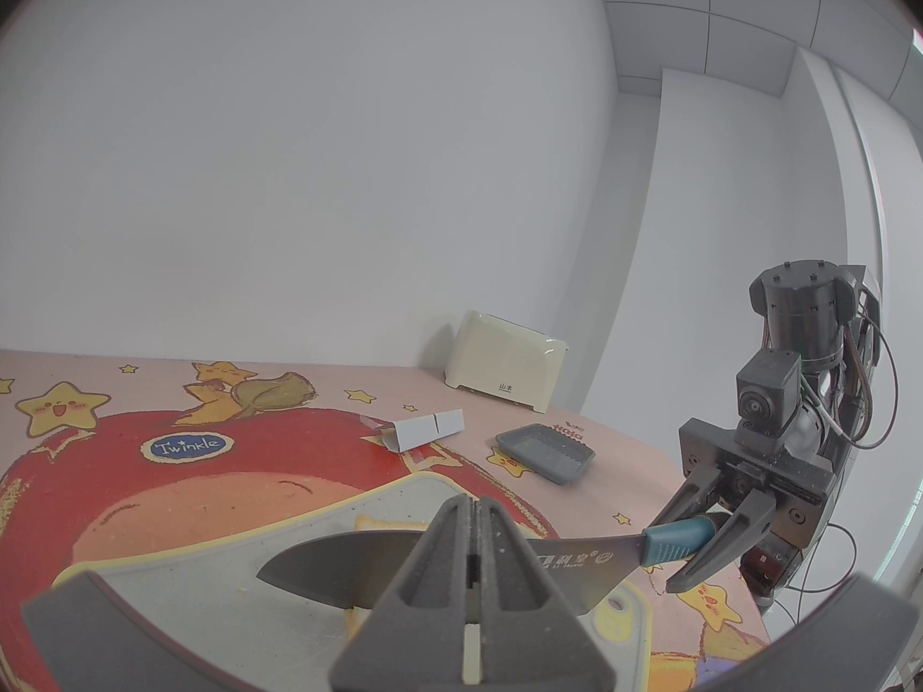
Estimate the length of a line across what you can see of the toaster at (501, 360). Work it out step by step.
True span ≈ 23.1 cm
Edges: (454, 345), (556, 379)
Span in the image = √((556 − 454)² + (379 − 345)²) = 108 px
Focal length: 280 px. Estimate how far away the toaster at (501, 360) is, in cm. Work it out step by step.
Distance from the camera = focal length × true span / span in the image = 280 × 23.1 / 108 = 59.9 cm
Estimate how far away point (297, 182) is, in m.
0.284
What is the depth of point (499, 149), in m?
0.597
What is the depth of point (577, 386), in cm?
143.2
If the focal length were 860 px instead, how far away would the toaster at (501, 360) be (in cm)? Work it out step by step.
Distance from the camera = focal length × true span / span in the image = 860 × 23.1 / 108 = 183.9 cm
